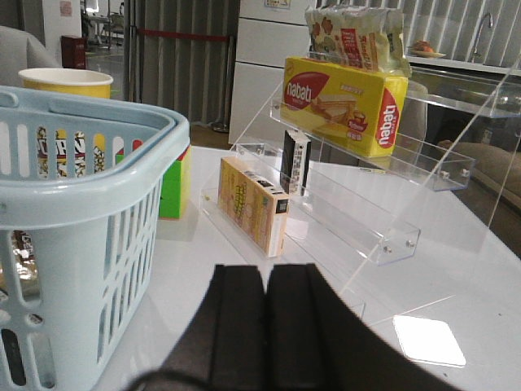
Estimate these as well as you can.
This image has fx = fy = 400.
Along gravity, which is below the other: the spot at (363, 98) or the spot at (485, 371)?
the spot at (485, 371)

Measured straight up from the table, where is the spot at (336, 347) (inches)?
8.6 in

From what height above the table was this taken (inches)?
10.8 in

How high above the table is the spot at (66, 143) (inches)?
5.7 in

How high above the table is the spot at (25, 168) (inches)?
4.4 in

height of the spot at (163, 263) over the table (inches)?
0.0 in

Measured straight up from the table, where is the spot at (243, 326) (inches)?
8.4 in

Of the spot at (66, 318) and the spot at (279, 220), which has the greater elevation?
the spot at (66, 318)

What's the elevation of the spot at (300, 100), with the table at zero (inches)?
7.3 in

